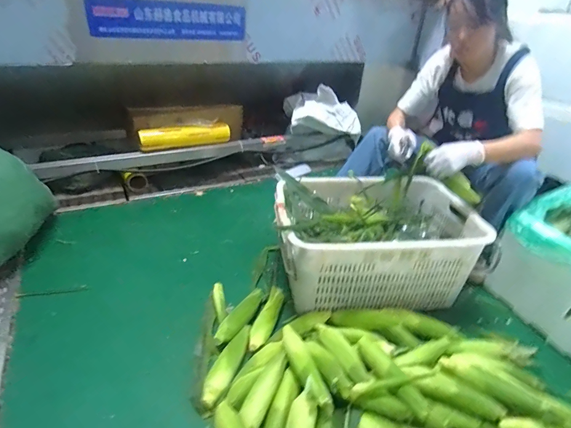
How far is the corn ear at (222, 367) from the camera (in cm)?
91.3
